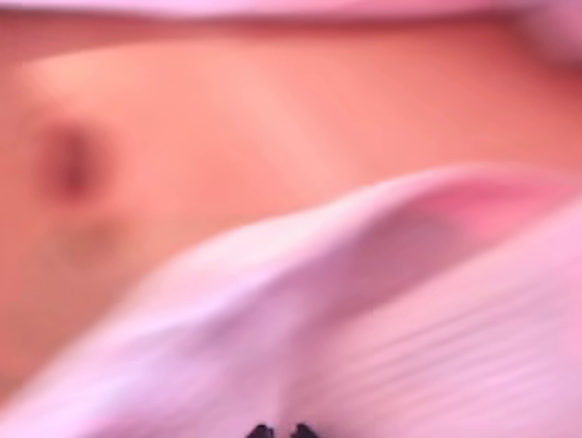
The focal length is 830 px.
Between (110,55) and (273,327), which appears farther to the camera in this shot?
(110,55)

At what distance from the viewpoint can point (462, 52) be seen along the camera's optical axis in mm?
152

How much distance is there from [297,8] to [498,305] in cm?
6.6

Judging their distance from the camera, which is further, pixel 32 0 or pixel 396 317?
pixel 32 0

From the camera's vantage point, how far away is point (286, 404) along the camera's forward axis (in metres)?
0.14

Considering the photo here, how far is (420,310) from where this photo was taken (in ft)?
0.45

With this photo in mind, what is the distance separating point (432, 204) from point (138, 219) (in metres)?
0.05

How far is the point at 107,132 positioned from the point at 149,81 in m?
0.01

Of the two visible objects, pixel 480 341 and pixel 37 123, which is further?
pixel 37 123

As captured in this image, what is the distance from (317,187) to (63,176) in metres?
0.05

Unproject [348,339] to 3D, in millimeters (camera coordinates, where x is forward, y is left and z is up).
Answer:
(137, -10, -20)

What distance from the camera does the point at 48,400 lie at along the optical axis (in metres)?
0.14

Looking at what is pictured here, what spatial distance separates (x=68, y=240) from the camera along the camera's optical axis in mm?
152

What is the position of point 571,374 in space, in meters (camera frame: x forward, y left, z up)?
(0.130, -0.044, -0.024)

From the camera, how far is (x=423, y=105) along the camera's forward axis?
0.493 ft

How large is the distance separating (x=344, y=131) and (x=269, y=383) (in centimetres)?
4.7

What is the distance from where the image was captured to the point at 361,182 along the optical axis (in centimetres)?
14.8

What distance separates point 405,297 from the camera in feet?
0.45

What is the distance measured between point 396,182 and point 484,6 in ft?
0.12

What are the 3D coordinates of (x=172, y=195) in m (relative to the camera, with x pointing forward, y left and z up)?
(0.152, 0.022, 0.004)

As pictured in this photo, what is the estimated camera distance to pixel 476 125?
14.8 centimetres
